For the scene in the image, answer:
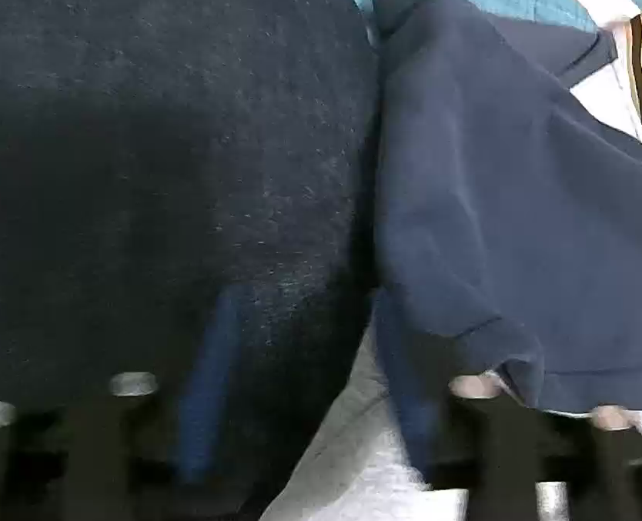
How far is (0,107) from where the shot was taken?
10.6 centimetres

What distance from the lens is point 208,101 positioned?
0.139m

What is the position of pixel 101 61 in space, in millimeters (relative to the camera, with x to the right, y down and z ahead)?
(-66, -58, 121)

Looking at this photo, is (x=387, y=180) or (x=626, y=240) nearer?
(x=387, y=180)

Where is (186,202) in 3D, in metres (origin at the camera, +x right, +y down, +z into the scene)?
(-0.039, -0.017, 0.134)

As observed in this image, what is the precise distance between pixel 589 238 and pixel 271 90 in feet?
0.506

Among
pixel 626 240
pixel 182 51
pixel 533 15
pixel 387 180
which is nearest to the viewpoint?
pixel 182 51

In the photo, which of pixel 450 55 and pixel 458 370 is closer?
pixel 458 370

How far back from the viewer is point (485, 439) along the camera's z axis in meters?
0.070

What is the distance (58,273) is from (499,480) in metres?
0.113

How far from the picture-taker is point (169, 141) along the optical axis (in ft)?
0.433

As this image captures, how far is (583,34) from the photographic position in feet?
0.761

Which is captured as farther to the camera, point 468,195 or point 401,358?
point 468,195

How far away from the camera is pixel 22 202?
109mm

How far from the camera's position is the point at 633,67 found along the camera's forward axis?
0.219m

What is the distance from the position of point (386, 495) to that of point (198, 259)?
0.095 m

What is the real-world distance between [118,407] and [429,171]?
5.23 inches

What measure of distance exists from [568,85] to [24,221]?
0.250 meters

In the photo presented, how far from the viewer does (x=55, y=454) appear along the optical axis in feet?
0.221

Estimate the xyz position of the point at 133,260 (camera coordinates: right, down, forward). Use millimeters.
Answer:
(-52, 1, 124)

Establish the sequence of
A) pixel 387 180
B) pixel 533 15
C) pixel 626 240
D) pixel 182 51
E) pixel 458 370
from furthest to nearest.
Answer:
pixel 533 15, pixel 626 240, pixel 387 180, pixel 182 51, pixel 458 370

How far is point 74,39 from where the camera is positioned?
117 mm

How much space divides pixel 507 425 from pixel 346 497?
0.080 metres
